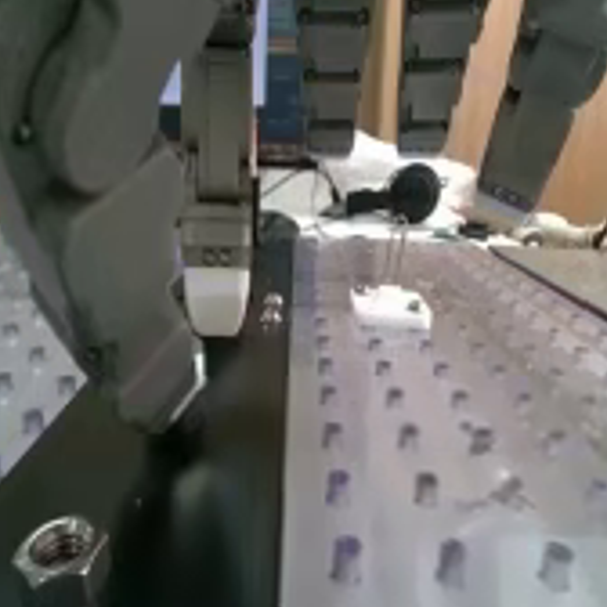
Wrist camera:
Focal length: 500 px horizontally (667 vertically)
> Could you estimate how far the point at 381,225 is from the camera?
The z-distance from the camera to the point at 381,225 is 1.03 m.
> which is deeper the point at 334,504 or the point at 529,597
Of the point at 334,504 and the point at 529,597, the one with the larger depth is the point at 334,504.
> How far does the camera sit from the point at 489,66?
Looking through the camera, the point at 489,66 is about 2.46 m away.
